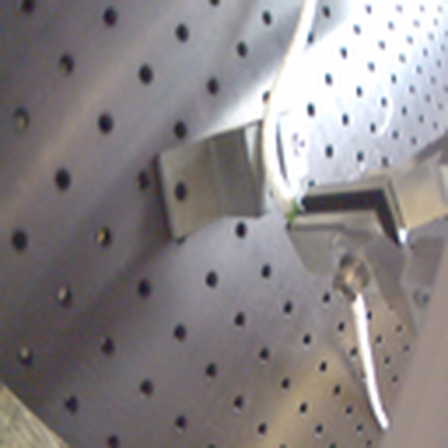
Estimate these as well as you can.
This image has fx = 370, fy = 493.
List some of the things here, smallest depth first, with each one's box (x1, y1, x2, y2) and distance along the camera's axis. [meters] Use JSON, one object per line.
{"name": "white cable", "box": [262, 0, 318, 217], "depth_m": 0.145}
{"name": "perforated metal panel", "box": [0, 0, 448, 448], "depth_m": 0.152}
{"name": "metal bracket", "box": [158, 122, 270, 238], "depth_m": 0.168}

